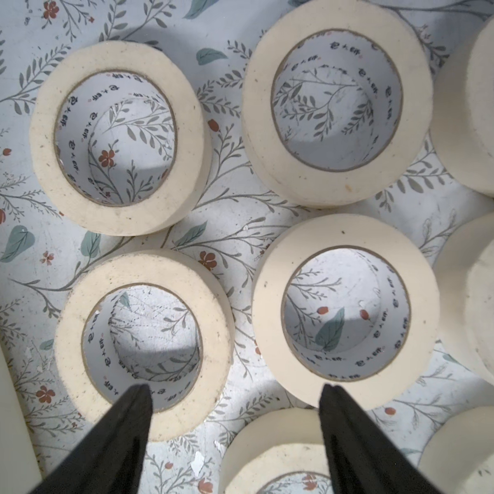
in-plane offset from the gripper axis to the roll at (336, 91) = 7.2 cm right, then 8.9 cm up
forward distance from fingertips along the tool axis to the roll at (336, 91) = 17.0 cm
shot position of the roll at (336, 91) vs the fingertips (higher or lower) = higher
